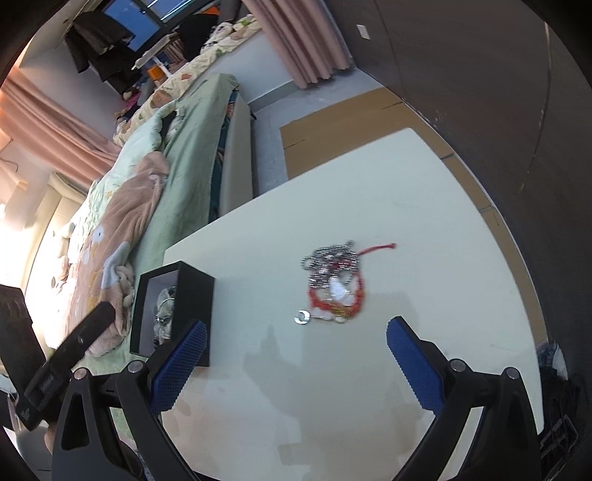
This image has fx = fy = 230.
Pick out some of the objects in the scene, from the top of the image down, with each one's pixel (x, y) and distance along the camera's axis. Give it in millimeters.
- brown cardboard sheet: [309, 142]; 1035 mm
- bed: [206, 146]; 663 mm
- brown cardboard sheet: [480, 200]; 546 mm
- silver jewelry: [340, 261]; 212 mm
- pink blanket: [102, 272]; 369 mm
- black box: [193, 296]; 242 mm
- silver jewelry: [303, 317]; 209 mm
- silver jewelry: [163, 319]; 250 mm

